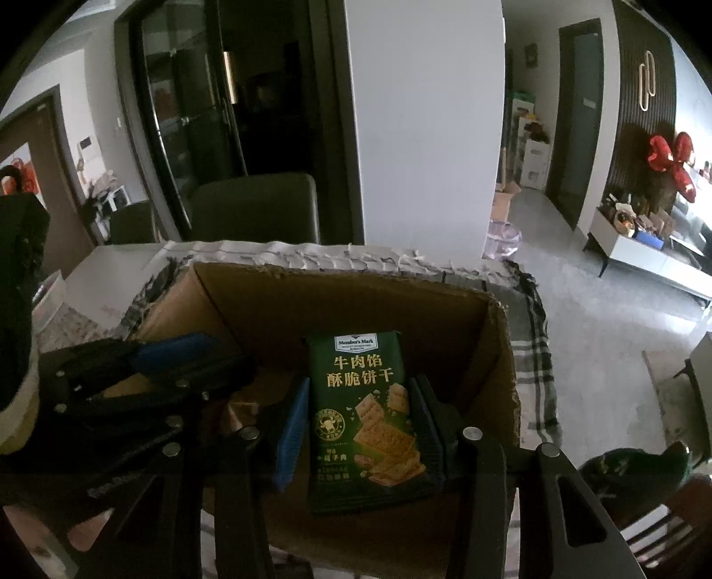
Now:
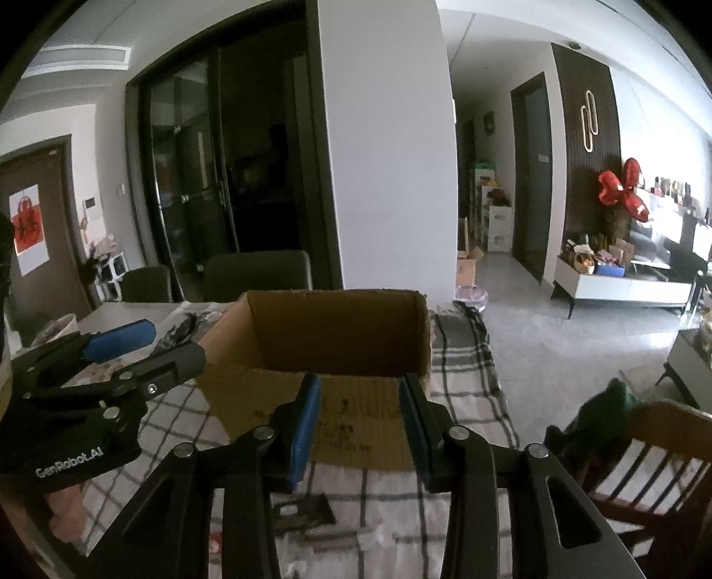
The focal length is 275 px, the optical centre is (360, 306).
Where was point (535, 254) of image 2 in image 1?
[569, 198]
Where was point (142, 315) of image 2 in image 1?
[128, 261]
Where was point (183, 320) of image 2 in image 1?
[162, 269]
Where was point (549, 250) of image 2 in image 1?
[587, 199]
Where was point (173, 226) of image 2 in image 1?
[176, 151]
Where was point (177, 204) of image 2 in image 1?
[179, 127]
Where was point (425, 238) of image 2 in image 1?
[460, 165]
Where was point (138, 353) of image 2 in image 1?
[113, 317]
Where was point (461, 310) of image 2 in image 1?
[514, 277]
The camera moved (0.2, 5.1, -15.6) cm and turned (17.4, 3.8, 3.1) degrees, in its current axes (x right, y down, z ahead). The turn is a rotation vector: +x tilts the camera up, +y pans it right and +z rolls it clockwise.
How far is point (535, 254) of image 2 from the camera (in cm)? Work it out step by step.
In image 1: (569, 198)
Lens distortion: too large to triangulate
Depth by eye ≈ 248.5 cm
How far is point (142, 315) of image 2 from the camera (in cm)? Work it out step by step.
In image 1: (128, 261)
Lens distortion: too large to triangulate
Depth by eye ≈ 68.3 cm
